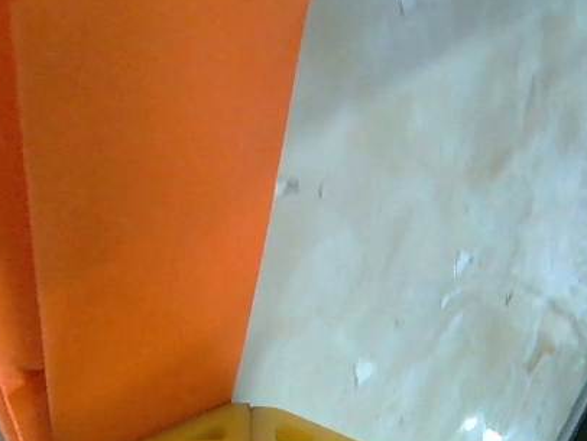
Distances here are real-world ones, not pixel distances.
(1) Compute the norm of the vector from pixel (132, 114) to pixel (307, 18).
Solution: approximately 0.040 m
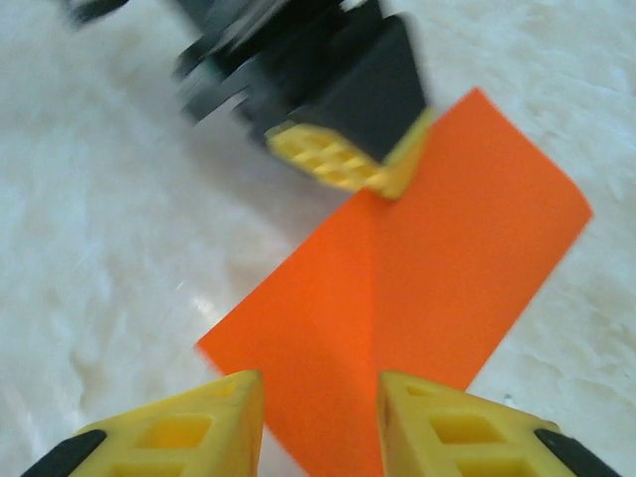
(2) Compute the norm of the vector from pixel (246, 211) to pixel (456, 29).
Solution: approximately 0.209 m
